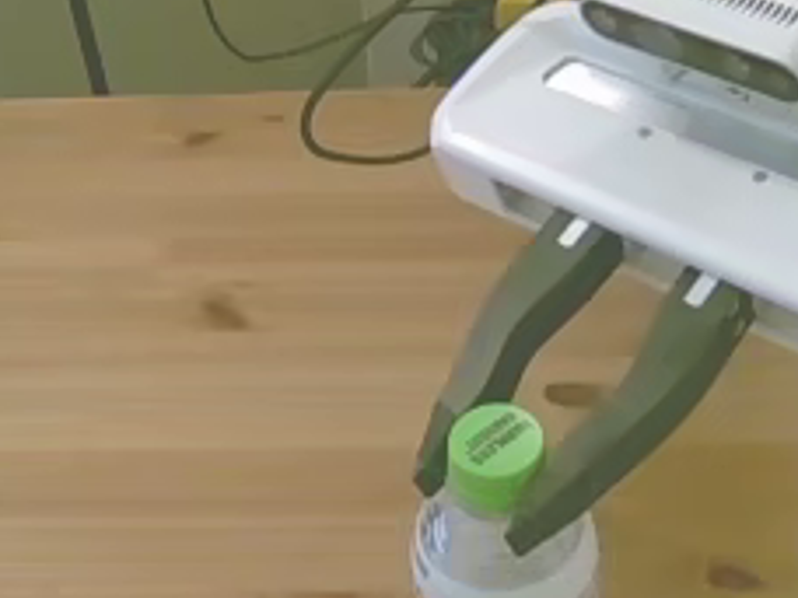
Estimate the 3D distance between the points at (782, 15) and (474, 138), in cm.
11.4
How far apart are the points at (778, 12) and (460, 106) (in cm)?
11.9
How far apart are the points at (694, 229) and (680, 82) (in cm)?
6.4
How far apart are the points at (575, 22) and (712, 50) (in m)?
0.06
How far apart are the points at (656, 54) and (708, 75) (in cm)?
2.4
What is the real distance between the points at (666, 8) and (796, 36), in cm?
5.2
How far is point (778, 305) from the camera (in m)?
0.44
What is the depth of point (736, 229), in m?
0.42
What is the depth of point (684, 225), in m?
0.43
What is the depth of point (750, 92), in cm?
45.5
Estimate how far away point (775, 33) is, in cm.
44.9
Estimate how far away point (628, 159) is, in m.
0.46
